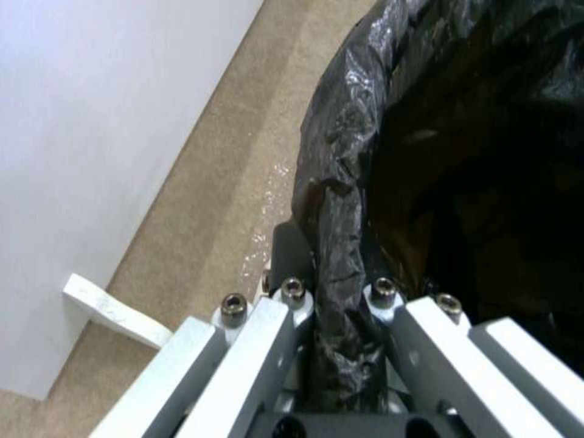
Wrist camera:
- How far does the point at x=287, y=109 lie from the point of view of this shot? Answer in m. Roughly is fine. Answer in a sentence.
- The range from the camera to the point at x=287, y=109 is 0.76 m.
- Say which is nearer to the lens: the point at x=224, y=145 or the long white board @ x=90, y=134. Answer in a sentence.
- Looking at the point at x=224, y=145 and the long white board @ x=90, y=134, what sits nearer the lens is the long white board @ x=90, y=134.
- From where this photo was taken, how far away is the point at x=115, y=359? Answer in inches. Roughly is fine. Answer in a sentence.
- The camera sees the point at x=115, y=359 at a depth of 19 in.
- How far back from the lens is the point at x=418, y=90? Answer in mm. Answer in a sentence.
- Relative to the camera, the point at x=418, y=90 sits at a depth of 152 mm.
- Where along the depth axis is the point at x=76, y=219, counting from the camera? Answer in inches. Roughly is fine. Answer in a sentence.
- The z-distance from the camera to the point at x=76, y=219 is 17 in.
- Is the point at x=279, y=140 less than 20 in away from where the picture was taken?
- no
